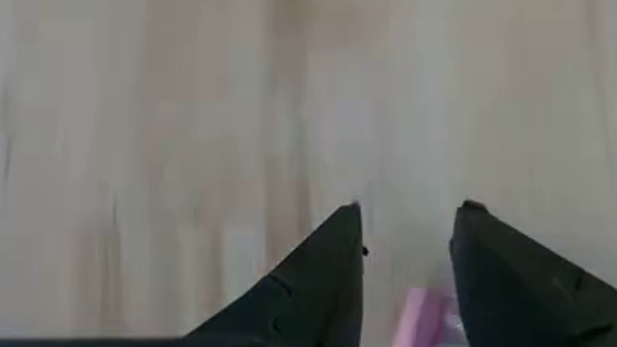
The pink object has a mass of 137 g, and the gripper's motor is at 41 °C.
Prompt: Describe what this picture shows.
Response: Two black gripper fingers point over a blurry, light wood-look surface, with part of a pink object visible at the bottom edge.

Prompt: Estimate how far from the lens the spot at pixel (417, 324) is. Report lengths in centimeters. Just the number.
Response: 11.4

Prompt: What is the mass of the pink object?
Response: 137 g

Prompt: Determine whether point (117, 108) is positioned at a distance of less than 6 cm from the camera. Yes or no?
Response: No.

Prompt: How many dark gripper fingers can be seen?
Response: Two

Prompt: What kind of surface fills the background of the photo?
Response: It is a pale surface with a wood-grain look.

